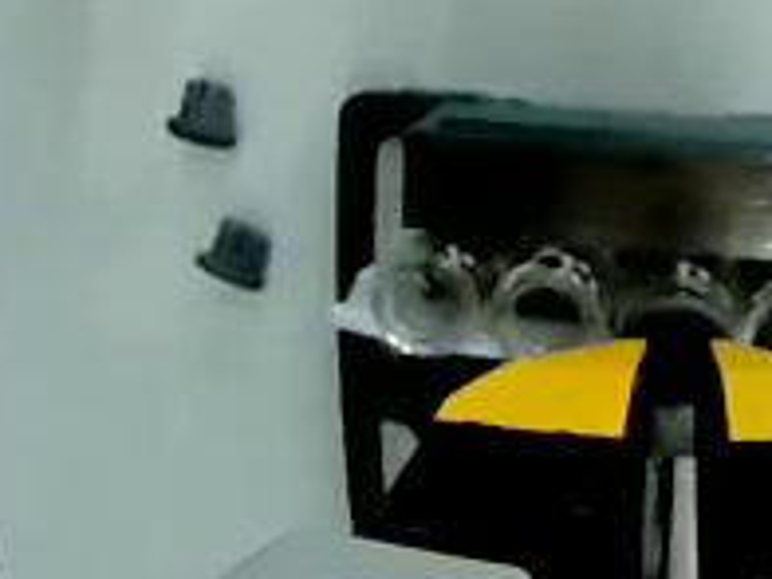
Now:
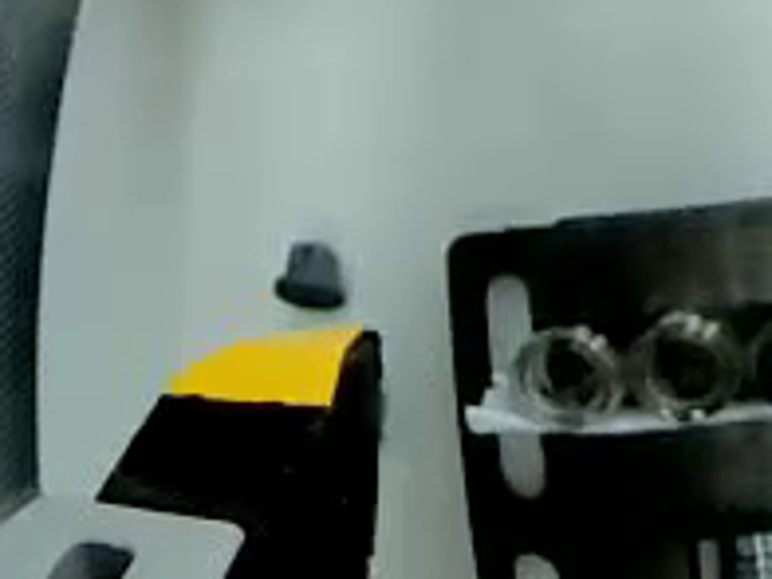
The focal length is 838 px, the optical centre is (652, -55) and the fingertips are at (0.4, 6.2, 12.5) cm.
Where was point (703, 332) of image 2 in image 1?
[572, 283]
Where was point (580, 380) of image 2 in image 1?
[445, 300]
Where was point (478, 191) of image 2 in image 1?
[383, 44]
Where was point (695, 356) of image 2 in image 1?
[560, 307]
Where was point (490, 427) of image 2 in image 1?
[354, 327]
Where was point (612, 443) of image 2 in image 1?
[468, 363]
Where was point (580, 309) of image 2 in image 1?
[458, 218]
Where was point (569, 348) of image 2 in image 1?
[433, 274]
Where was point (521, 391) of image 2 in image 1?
[388, 298]
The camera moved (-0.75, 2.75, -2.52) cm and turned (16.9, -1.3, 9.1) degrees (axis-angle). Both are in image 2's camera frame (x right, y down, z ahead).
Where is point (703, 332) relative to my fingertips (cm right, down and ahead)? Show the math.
Match in image 1: (572, 283)
Lens distortion: significant, but it mostly cancels in the depth
Without the rotation = (572, 283) rotated by (-16.9, 1.3, -9.1) degrees = (665, 628)
Disparity in y = 628 - 332 = 296 px
Pixels from centre = 628 - (-55) = 683 px
Depth = (focal length × move down - pixels from centre × move ahead) / disparity = (838 × 2.75 - 683 × (-2.52)) / 296 = (2304.5 - (-1721.16)) / 296 = 4025.66 / 296 = 13.6 cm
Right of the camera ≈ 0.9 cm
Down from the camera ≈ 6.8 cm
Offset = (right, down, depth) - fingertips = (0.9, 6.8, 13.6) - (0.4, 6.2, 12.5) = (0.5, 0.6, 1.1) cm
Would closing now pinch that exact spot? maybe
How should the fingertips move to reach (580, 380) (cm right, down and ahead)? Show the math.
Match in image 1: (445, 300)
Lens distortion: significant, but it mostly cancels in the depth
Without the rotation = (445, 300) rotated by (-16.9, 1.3, -9.1) degrees = (517, 676)
Disparity in y = 676 - 380 = 296 px
Pixels from centre = 676 - (-55) = 731 px
Depth = (focal length × move down - pixels from centre × move ahead) / disparity = (838 × 2.75 - 731 × (-2.52)) / 296 = (2304.5 - (-1842.12)) / 296 = 4146.62 / 296 = 14.0 cm
Right of the camera ≈ -1.3 cm
Down from the camera ≈ 8.0 cm
Offset = (right, down, depth) - fingertips = (-1.3, 8.0, 14.0) - (0.4, 6.2, 12.5) = (-1.7, 1.8, 1.5) cm
Would closing now pinch that exact spot? no
